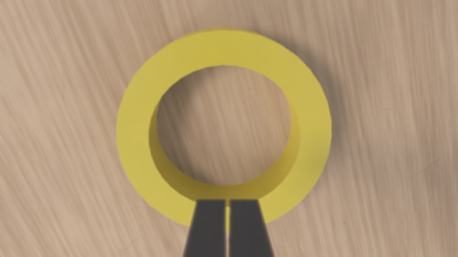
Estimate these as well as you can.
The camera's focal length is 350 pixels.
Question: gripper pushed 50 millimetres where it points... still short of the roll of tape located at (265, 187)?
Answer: Yes

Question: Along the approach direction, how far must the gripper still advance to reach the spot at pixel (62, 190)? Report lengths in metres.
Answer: 0.091 metres

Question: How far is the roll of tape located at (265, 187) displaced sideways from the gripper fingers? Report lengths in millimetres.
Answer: 22 millimetres to the right

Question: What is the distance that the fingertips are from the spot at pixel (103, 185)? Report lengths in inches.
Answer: 4.8 inches

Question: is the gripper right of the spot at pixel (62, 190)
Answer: Yes

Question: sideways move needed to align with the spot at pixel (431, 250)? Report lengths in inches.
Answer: 5.3 inches to the right

